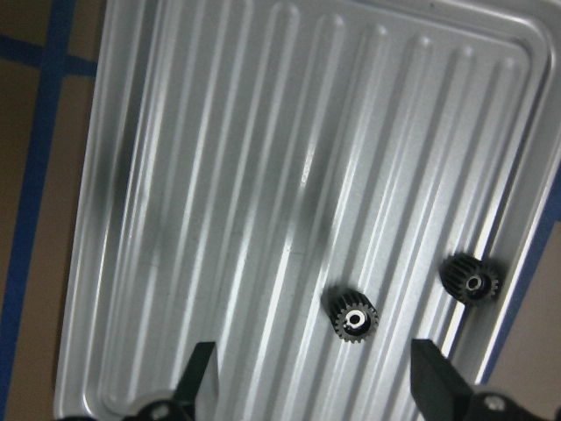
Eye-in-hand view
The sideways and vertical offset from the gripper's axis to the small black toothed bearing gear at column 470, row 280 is 8 centimetres to the right and 2 centimetres up.
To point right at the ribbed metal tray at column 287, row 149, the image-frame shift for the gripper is up.
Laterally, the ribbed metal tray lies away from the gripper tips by 1 centimetre to the left.
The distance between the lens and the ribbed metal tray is 19 centimetres.
